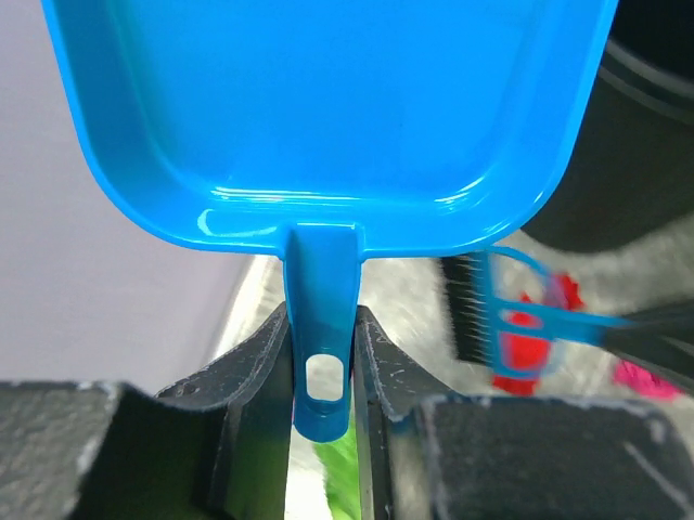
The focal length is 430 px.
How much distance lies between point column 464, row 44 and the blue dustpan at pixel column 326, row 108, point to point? Roughly 3.7 cm.
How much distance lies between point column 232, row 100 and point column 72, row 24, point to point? Roughly 3.7 cm.
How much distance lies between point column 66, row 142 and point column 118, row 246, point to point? Roughly 9.0 cm.
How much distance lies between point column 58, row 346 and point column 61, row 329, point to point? Roughly 1.2 cm.
